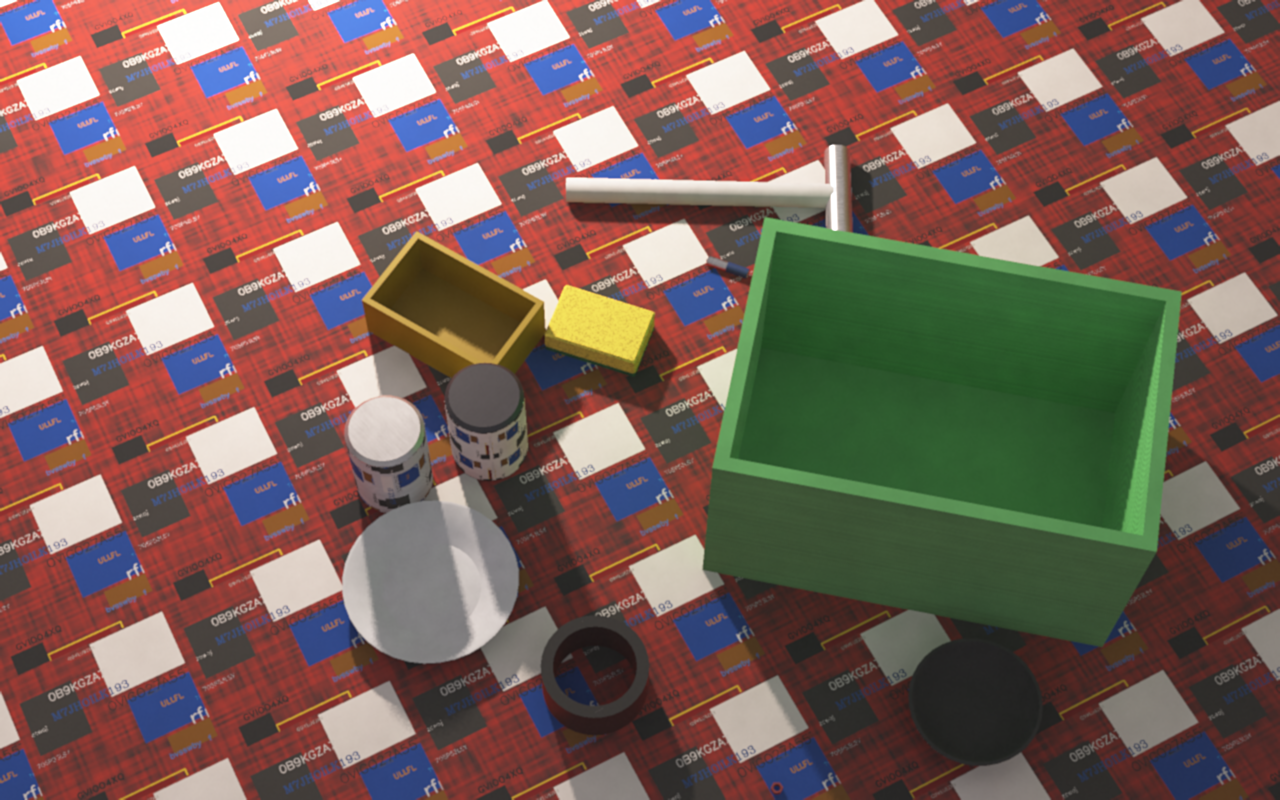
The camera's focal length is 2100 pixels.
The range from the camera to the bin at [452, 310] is 212 cm.
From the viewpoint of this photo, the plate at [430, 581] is 198 cm away.
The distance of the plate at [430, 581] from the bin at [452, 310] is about 30 cm.
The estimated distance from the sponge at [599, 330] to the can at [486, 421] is 19 cm.
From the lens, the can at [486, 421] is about 194 cm away.
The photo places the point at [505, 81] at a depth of 225 cm.
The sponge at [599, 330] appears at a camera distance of 208 cm.
